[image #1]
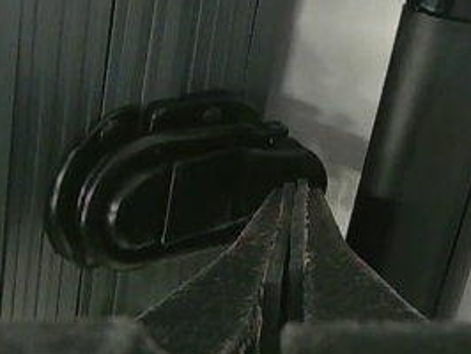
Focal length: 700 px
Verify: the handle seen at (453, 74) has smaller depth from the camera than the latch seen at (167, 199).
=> Yes.
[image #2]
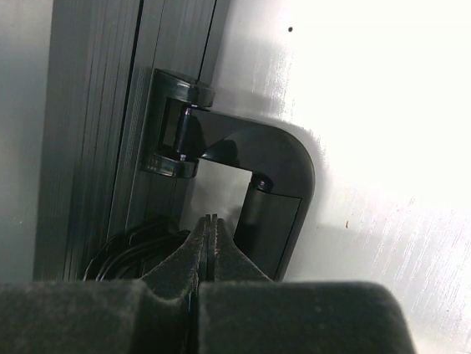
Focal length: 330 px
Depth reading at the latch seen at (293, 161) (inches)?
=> Close to 5.2 in.
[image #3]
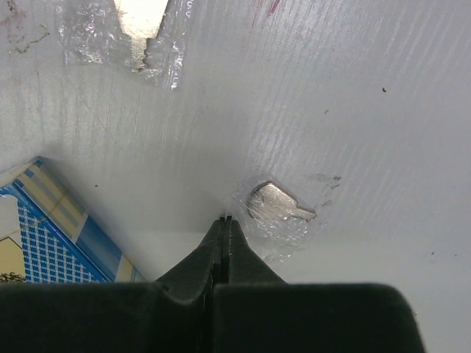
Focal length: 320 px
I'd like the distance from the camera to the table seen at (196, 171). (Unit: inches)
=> Approximately 5.3 in.
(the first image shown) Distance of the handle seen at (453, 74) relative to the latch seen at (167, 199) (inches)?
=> My estimate is 2.5 in.
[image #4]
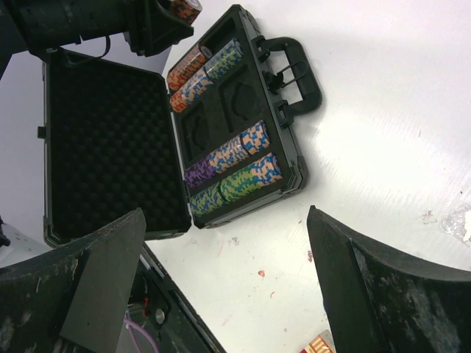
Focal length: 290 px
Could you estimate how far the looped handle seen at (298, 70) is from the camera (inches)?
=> Around 16.6 in.
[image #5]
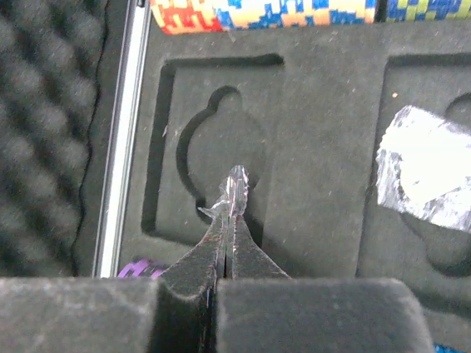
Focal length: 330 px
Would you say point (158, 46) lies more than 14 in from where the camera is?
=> No.
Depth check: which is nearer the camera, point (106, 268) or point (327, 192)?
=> Closer: point (327, 192)
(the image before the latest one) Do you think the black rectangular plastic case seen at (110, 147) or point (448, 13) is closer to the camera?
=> Point (448, 13) is nearer.
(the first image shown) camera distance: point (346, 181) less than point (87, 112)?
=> No.
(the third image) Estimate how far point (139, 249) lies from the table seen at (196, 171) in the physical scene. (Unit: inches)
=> I get 2.0 in.
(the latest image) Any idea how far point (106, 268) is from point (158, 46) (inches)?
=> My estimate is 4.7 in.
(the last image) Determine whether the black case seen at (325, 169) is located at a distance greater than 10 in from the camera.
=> No.
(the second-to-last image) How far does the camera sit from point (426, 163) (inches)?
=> Maybe 12.7 in.
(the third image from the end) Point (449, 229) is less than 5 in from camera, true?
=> No.
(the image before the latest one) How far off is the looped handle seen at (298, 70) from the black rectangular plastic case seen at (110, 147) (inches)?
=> I get 12.8 in.
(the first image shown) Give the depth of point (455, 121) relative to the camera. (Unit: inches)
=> Maybe 5.1 in.
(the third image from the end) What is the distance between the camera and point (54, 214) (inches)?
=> The camera is 4.8 in from point (54, 214).
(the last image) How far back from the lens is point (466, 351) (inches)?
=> Estimated at 4.2 in.
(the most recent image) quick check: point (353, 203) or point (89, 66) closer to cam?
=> Point (353, 203), I think.
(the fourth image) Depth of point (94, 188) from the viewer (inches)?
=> Approximately 17.2 in.
